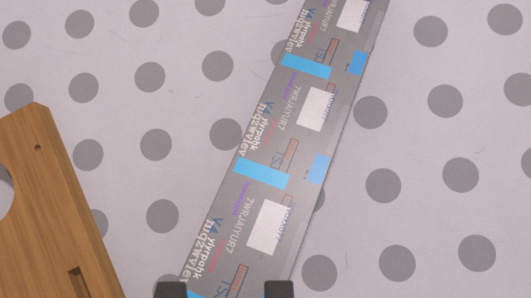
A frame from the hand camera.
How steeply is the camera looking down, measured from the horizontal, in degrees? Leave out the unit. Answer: 80
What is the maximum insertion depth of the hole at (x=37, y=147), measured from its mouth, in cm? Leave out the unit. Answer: 0.3
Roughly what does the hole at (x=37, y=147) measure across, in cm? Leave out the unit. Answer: 0.4
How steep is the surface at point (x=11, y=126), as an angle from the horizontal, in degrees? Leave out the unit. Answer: 0
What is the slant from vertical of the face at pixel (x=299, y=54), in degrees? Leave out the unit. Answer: 74
